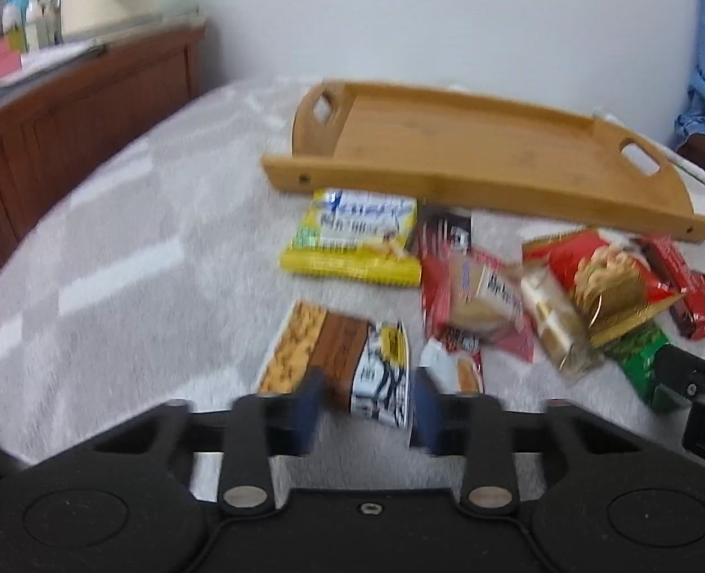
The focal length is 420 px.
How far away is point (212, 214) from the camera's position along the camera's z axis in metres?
0.283

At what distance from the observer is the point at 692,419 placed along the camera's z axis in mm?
121

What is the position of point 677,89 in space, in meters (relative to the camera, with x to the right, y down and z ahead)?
(0.654, -0.396, 0.581)

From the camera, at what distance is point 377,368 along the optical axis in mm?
180

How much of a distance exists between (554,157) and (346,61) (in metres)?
0.481

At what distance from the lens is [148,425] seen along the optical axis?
0.279ft

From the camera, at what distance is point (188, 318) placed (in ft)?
0.709

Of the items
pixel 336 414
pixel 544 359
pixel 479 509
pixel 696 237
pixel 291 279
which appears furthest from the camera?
pixel 696 237

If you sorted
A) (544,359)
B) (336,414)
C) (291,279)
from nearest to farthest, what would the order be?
(336,414), (544,359), (291,279)

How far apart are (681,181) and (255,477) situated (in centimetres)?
41.3

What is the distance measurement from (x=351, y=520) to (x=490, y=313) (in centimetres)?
13.9

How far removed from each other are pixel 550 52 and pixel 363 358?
2.352ft

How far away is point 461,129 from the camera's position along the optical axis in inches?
15.62

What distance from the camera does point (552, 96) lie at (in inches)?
26.18

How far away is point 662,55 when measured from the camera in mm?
549

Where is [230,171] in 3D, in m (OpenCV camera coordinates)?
(-0.102, -0.096, 0.331)

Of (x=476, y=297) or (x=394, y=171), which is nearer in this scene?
(x=476, y=297)

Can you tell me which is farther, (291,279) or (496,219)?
(496,219)

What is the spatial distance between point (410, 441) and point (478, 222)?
0.167 metres

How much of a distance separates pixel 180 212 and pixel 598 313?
0.282 m

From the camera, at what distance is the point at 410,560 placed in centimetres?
4.9

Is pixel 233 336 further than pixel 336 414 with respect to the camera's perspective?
Yes

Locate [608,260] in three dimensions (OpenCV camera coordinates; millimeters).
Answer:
(137, -13, 194)
